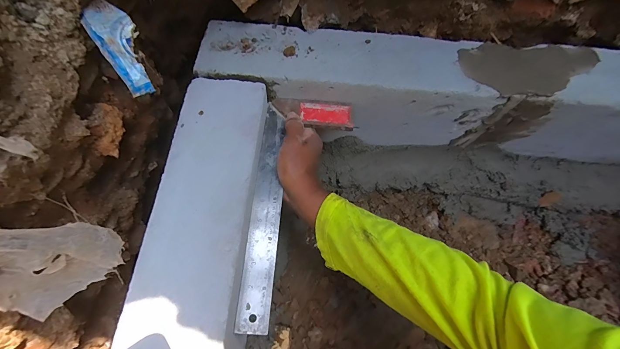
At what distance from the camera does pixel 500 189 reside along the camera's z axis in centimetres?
55.9

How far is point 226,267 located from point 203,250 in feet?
0.10

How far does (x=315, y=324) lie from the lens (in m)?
0.49

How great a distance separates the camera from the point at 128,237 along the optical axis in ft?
1.17

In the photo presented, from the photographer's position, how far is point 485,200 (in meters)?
0.57

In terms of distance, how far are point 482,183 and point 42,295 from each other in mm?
640

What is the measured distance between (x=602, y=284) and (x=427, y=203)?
0.35 metres

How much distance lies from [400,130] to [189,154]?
0.34 meters

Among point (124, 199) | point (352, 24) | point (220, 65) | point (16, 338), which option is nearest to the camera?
point (16, 338)

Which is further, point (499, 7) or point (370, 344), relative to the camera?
point (370, 344)

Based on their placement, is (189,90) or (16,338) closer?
(16,338)

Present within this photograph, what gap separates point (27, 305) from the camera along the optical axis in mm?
205

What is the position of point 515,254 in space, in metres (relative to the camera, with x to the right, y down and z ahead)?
(0.397, 0.156, 0.555)

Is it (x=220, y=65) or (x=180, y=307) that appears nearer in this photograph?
(x=180, y=307)

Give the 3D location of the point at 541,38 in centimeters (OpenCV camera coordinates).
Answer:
(36.6, -21.5, 45.3)

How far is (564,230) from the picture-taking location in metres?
0.56

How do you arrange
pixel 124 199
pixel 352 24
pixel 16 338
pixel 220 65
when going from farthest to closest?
1. pixel 352 24
2. pixel 220 65
3. pixel 124 199
4. pixel 16 338

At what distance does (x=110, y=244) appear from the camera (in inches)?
9.09

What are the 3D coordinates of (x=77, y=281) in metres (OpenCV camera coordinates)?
(-0.185, 0.085, 0.228)

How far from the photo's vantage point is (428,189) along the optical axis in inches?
22.31

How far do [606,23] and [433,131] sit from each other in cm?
28.9

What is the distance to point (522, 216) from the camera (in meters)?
0.57

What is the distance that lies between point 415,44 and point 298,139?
0.23 m
